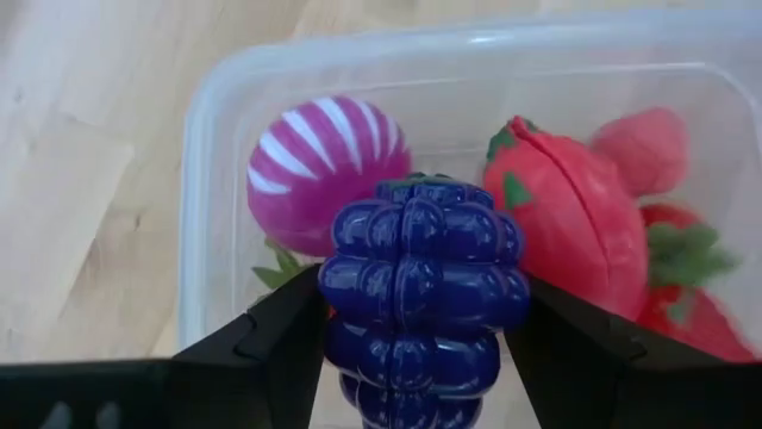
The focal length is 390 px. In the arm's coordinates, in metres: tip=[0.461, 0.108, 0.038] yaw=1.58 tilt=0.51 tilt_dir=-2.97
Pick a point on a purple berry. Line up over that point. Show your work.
Purple berry: at (419, 297)
Spot straight below the gripper: (419, 285)
Offset right in the picture ≈ 0.000 m
Offset up in the picture ≈ -0.002 m
Picture right, in the arm's axes = (cos(yaw), sin(yaw)) = (cos(1.58), sin(1.58)) = (-0.009, 1.000)
Picture up, in the arm's axes = (-sin(yaw), cos(yaw)) = (-1.000, -0.009)
Move = offset right · picture right + offset up · picture up = 0.000 · (-0.009, 1.000) + (-0.002) · (-1.000, -0.009) = (0.002, 0.000) m
Goal = tip + move = (0.461, 0.108) + (0.002, 0.000) = (0.463, 0.108) m
Length of the move = √(0.002² + 0.000²) = 0.002 m
Lined up already (within 0.02 m)? 0.002 < 0.02, so yes
